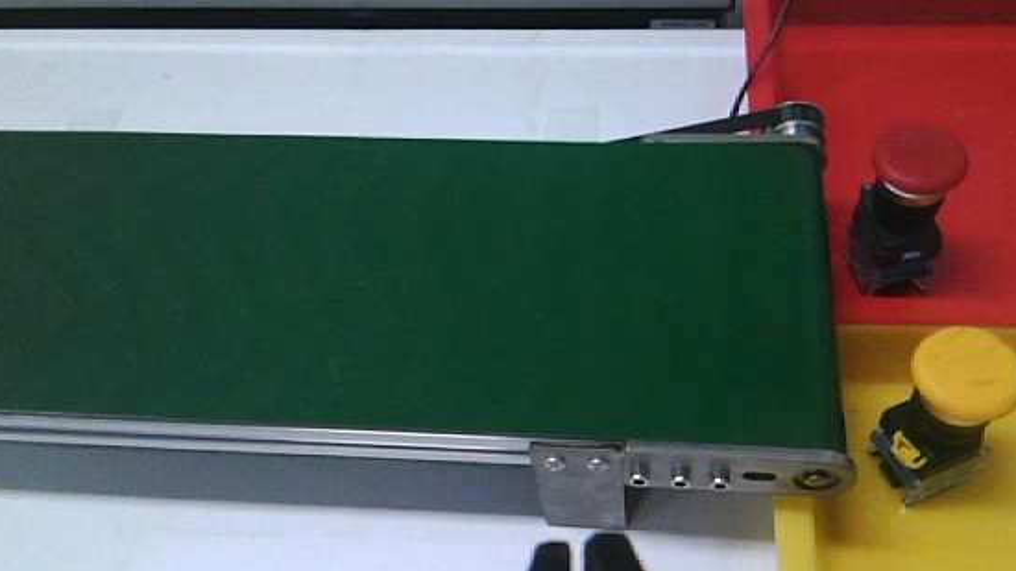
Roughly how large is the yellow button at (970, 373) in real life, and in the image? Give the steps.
Physical span ≈ 3.8 cm
Endpoints: (921, 398), (1015, 351)
Span in pixels = √((1015 - 921)² + (398 - 351)²) = 105 px
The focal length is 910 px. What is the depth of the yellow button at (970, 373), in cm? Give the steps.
Distance from the camera = focal length · physical span / span in pixels = 910 · 3.8 / 105 = 32.9 cm
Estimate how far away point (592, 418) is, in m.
0.326
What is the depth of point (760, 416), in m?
0.322
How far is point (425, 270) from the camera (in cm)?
36.7
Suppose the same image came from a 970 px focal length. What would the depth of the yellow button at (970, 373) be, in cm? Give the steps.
Distance from the camera = focal length · physical span / span in pixels = 970 · 3.8 / 105 = 35.1 cm
